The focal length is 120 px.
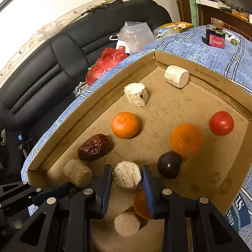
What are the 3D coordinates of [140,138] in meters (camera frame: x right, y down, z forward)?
(0.018, 0.015, 0.151)

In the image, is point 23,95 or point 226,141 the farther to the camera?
point 23,95

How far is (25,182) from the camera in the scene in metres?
0.110

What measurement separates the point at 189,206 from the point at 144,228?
0.074 meters

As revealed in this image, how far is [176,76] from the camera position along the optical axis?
0.512 feet

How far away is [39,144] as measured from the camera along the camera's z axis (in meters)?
0.196

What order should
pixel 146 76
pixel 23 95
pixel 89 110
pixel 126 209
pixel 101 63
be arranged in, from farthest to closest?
pixel 23 95 → pixel 101 63 → pixel 146 76 → pixel 89 110 → pixel 126 209

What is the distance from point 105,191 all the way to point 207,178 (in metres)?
0.111

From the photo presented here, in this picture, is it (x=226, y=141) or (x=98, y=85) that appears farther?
(x=98, y=85)

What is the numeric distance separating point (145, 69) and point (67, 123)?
158 millimetres

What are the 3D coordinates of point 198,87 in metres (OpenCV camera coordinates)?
(0.116, -0.063, 0.168)

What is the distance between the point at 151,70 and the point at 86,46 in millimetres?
780

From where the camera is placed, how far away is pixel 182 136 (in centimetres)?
11.1

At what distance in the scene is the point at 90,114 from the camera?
7.05 inches

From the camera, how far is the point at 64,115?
0.212 meters

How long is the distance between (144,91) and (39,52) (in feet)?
3.137

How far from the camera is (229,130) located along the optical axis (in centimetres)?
10.7

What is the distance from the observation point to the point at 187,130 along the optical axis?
11.1 cm

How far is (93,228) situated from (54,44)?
1020 mm

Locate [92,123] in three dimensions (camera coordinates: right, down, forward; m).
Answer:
(-0.052, -0.004, 0.187)

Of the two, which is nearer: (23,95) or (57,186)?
(57,186)

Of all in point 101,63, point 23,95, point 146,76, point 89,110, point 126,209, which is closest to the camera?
point 126,209

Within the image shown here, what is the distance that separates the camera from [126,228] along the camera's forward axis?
0.090 metres
